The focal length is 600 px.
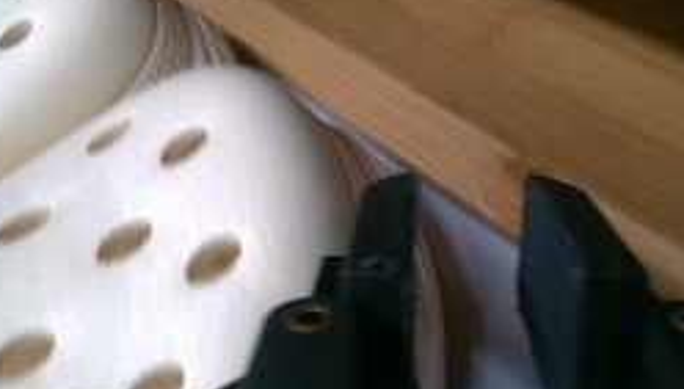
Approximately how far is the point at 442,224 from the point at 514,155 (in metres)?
0.027

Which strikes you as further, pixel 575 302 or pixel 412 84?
pixel 412 84

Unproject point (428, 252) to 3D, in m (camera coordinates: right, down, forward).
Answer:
(0.023, 0.015, 0.158)

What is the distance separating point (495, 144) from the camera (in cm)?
16.1

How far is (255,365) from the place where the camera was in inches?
2.47

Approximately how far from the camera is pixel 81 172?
121 millimetres

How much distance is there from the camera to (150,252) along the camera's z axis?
0.348 feet

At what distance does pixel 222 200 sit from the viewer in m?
0.107

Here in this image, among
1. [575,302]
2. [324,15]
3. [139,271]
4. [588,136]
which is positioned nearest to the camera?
[575,302]

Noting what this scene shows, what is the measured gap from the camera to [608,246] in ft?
0.250

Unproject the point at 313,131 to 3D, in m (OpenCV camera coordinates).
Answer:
(-0.005, -0.012, 0.116)

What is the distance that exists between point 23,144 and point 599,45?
0.512ft

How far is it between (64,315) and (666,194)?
13.2 centimetres

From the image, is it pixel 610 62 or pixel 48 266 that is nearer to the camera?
pixel 48 266

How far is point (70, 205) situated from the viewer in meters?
0.116

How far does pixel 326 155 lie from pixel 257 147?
12 millimetres

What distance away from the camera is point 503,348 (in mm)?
139

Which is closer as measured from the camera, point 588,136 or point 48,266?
point 48,266

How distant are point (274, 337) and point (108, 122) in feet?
0.262

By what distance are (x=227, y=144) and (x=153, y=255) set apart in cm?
2.3

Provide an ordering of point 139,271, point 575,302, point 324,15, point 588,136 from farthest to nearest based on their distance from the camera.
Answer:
point 324,15 → point 588,136 → point 139,271 → point 575,302

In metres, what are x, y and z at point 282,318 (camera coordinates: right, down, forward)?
(-0.006, 0.014, 0.070)

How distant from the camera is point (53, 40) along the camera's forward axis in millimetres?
151
